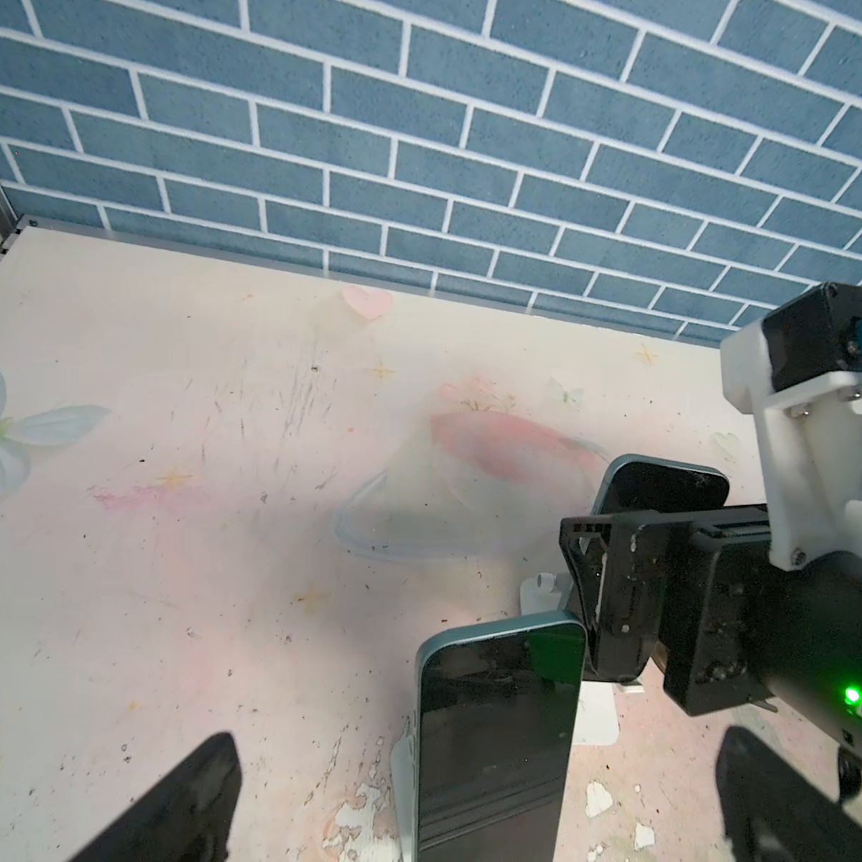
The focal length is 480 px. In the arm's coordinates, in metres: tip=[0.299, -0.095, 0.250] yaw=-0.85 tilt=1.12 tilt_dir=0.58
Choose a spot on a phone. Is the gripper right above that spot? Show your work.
Phone: pixel (500, 672)
Spot straight below the gripper: (364, 802)
Offset right in the picture: about 0.031 m
Offset up in the picture: about 0.032 m
Picture right, in the arm's axes = (cos(yaw), sin(yaw)) = (cos(-0.85), sin(-0.85)) = (0.660, -0.751)
Picture up, in the arm's axes = (-sin(yaw), cos(yaw)) = (0.751, 0.660)
Move = offset right * picture right + offset up * picture up = 0.031 * (0.660, -0.751) + 0.032 * (0.751, 0.660) = (0.044, -0.002) m
New position = tip + move = (0.299, -0.095) + (0.044, -0.002) = (0.343, -0.097) m
Distance to move = sqrt(0.044^2 + (-0.002)^2) = 0.044 m
Lined up (within 0.02 m)? 0.044 >= 0.02, so no
